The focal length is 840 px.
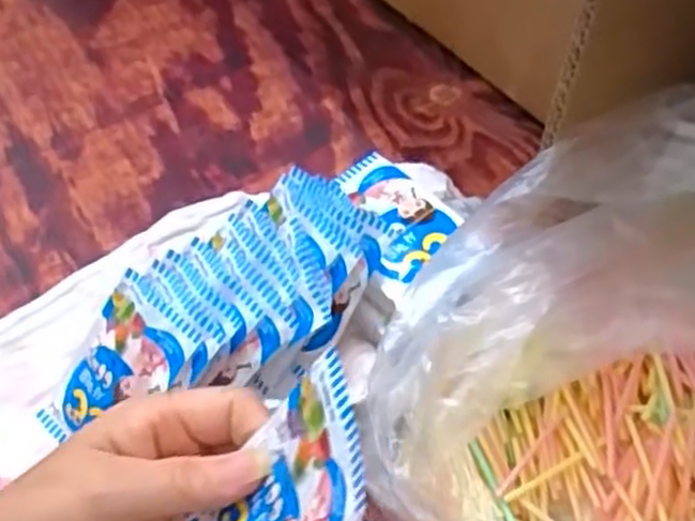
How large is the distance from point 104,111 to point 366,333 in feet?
0.888

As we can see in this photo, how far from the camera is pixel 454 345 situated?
399 millimetres

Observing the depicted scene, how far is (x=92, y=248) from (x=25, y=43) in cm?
21.6

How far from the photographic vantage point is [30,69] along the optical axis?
2.067ft

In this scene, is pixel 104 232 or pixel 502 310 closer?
pixel 502 310

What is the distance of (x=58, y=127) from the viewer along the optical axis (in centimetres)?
59.6

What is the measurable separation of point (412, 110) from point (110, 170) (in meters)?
0.215

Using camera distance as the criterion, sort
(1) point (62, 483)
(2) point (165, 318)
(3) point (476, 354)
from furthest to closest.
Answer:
(2) point (165, 318) > (3) point (476, 354) > (1) point (62, 483)

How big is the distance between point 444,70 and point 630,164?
0.830 feet

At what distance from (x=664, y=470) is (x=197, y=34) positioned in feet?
1.502

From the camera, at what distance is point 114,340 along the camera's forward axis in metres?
0.439

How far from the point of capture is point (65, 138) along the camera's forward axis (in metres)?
0.587

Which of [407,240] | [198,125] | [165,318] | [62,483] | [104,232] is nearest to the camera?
[62,483]

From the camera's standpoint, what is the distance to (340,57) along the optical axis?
63.8 cm

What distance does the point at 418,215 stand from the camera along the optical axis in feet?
1.584

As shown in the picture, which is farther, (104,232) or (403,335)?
(104,232)

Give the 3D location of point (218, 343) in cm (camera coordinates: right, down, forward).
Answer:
(-6.5, 4.3, 42.3)

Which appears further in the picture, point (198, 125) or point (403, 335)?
point (198, 125)

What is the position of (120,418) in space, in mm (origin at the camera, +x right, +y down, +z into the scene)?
(-86, 60, 313)

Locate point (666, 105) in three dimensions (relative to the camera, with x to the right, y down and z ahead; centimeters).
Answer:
(15.1, -7.3, 40.9)

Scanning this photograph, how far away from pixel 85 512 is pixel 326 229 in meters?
0.209

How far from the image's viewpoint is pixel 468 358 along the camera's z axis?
387 millimetres

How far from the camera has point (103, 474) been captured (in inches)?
11.54
